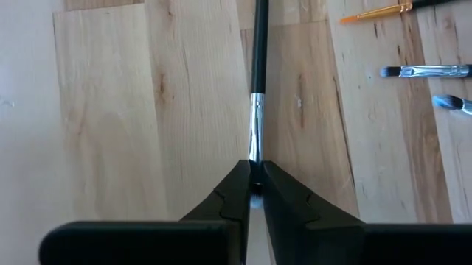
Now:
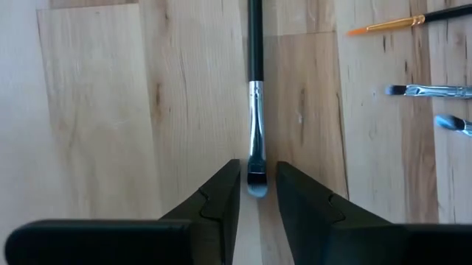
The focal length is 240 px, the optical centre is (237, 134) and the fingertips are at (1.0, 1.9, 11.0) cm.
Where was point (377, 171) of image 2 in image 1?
[381, 152]
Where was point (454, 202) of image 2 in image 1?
[463, 183]
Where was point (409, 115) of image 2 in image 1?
[407, 95]
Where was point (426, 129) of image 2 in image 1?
[426, 109]
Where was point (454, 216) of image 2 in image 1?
[465, 198]
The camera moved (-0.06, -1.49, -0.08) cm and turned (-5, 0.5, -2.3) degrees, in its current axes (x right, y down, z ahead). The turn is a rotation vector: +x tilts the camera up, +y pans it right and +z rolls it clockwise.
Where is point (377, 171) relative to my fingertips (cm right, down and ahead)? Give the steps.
In image 1: (381, 152)
Lens distortion: small
Without the rotation = (381, 152) rotated by (5, -0.5, 2.3) degrees = (377, 137)
Disparity in y = 137 - 171 = -34 px
Pixels from centre = 137 - 134 = 3 px
Depth = (focal length * move down - pixels from centre * move ahead) / disparity = (240 * (-1.49) - 3 * (-0.08)) / (-34) = (-357.6 - (-0.24)) / (-34) = -357.36 / (-34) = 10.5 cm
Right of the camera = (x - centre x) * depth / focal length = (377 - 237) * 10.5 / 240 = 6.1 cm
Down from the camera = (y - centre y) * depth / focal length = (171 - 134) * 10.5 / 240 = 1.6 cm
Offset = (right, down, depth) - fingertips = (6.1, 1.6, 10.5) - (1.0, 1.9, 11.0) = (5.1, -0.3, -0.5) cm
Would the fingertips close on that exact spot? no
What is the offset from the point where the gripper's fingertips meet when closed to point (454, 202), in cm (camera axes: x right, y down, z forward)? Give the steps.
In image 1: (463, 183)
Lens distortion: small
Without the rotation = (463, 183) rotated by (5, -0.5, 2.3) degrees = (454, 170)
Disparity in y = 170 - 202 = -32 px
Pixels from centre = 170 - 134 = 36 px
Depth = (focal length * move down - pixels from centre * move ahead) / disparity = (240 * (-1.49) - 36 * (-0.08)) / (-32) = (-357.6 - (-2.88)) / (-32) = -354.72 / (-32) = 11.1 cm
Right of the camera ~ 10.2 cm
Down from the camera ~ 3.2 cm
Offset = (right, down, depth) - fingertips = (10.2, 3.2, 11.1) - (1.0, 1.9, 11.0) = (9.2, 1.3, 0.1) cm
Would the fingertips close on that exact spot? no
